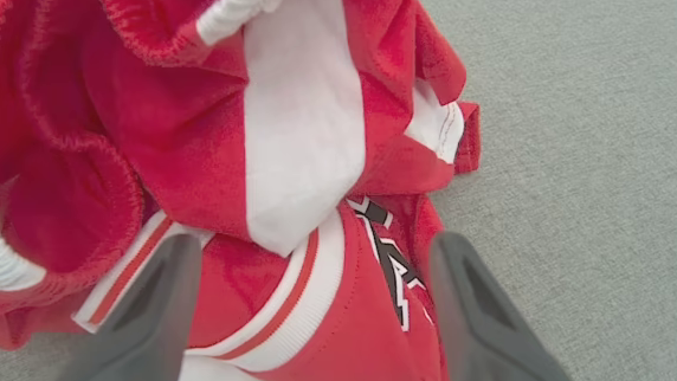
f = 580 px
camera range to point <219, 241>:
5.9 inches
point <244, 357> distance from viewpoint:
5.7 inches
more remote of point <675, 245> and point <272, 70>:
Point <675, 245>
viewer distance to point <301, 75>:
5.6 inches
camera-to-point <233, 51> distance:
5.4 inches
camera depth of point <290, 303>:
5.6 inches
